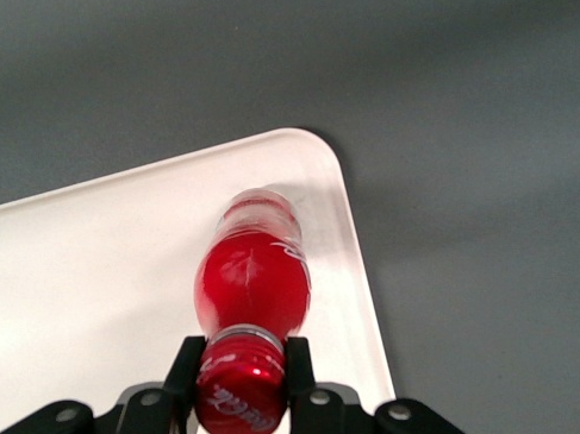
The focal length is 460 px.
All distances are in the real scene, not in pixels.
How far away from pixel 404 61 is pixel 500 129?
73 mm

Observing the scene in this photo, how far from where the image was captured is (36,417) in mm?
100

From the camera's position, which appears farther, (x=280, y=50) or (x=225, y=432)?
(x=280, y=50)

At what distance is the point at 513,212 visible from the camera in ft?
0.98

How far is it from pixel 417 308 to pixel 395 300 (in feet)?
0.05

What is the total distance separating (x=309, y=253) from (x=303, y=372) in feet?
0.60

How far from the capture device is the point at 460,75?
28.3cm

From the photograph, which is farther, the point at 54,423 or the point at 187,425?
the point at 187,425

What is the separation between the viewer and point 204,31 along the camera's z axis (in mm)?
281

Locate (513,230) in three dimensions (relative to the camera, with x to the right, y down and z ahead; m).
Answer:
(0.144, 0.008, 0.301)

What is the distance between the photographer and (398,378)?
0.32 metres

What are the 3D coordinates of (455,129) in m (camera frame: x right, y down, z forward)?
(0.103, -0.055, 0.289)

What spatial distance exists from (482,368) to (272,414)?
247 millimetres

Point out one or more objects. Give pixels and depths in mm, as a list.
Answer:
- tray [61,300]: 318 mm
- bottle [250,271]: 168 mm

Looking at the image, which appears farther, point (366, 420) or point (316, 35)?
point (316, 35)

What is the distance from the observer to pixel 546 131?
0.29 metres

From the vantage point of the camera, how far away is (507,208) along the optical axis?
298mm

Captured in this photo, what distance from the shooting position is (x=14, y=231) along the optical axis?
309 millimetres
